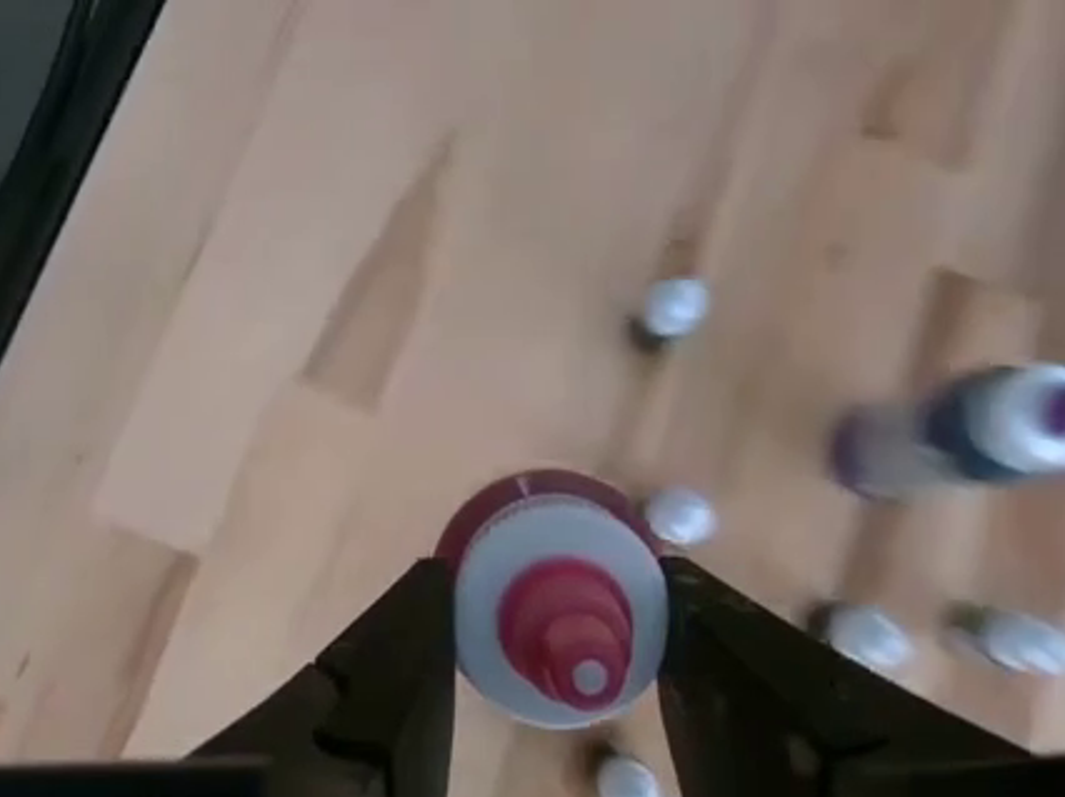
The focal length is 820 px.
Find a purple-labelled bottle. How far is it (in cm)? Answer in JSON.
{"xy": [1016, 423], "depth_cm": 21.4}
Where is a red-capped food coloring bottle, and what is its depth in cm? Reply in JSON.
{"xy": [561, 620], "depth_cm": 8.9}
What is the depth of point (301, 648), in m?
0.289
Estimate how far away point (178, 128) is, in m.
0.309
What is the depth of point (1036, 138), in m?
0.328
